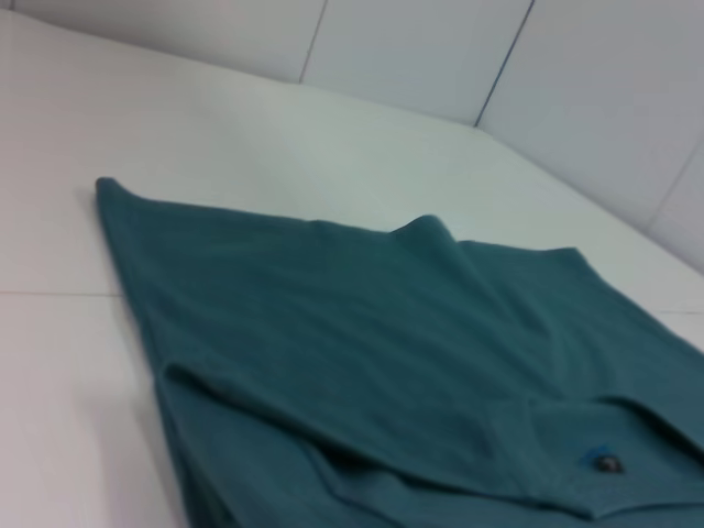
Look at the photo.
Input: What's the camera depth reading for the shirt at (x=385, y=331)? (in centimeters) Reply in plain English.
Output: Around 44.9 cm.
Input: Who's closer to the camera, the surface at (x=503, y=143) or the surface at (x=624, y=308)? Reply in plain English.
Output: The surface at (x=624, y=308) is the nearer one.
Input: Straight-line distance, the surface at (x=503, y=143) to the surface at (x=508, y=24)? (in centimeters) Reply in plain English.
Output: It's about 19.9 cm.
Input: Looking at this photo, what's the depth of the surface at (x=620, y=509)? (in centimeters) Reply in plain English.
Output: Somewhere near 35.8 cm.
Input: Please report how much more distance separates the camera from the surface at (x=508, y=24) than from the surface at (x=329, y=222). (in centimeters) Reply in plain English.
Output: My estimate is 58.4 cm.
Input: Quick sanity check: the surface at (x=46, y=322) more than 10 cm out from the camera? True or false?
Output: true
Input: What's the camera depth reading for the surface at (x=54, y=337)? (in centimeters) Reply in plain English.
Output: That's 33.2 cm.
